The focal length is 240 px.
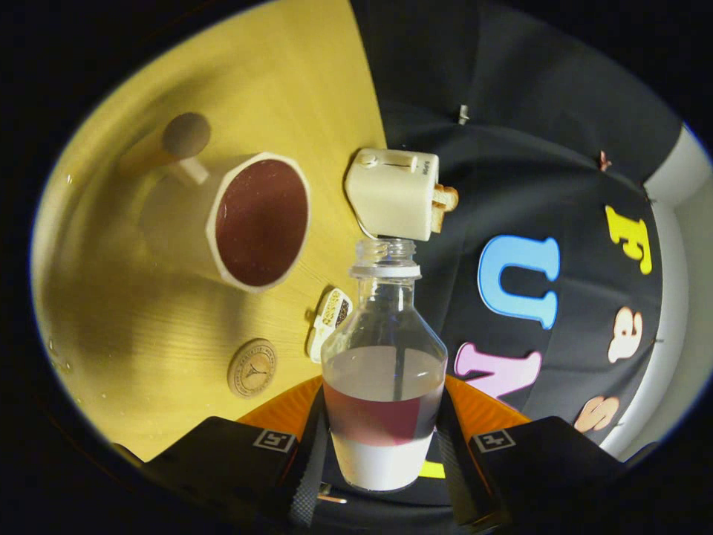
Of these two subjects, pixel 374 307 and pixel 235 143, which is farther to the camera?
pixel 235 143

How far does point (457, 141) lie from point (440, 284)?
680mm

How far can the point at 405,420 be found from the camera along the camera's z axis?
0.281ft

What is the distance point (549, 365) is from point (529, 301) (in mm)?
254

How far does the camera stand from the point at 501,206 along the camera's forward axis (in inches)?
28.07

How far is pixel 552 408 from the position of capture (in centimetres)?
45.9

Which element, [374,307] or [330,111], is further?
[330,111]

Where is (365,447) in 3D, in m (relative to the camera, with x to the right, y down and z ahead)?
(0.000, 0.102, 0.089)

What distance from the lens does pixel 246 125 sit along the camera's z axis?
0.647 ft

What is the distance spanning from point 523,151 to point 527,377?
1001 mm

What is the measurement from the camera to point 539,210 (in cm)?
67.6

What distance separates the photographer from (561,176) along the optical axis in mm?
689

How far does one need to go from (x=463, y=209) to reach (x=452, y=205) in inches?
12.28

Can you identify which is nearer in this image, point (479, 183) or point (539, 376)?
point (539, 376)

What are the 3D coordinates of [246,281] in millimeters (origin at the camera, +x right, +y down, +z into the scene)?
(-51, 7, 106)

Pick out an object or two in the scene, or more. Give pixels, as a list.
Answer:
- cup (255, 222)
- wooden table (151, 327)

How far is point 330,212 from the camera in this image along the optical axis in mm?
419

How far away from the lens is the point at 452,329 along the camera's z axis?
24.89 inches
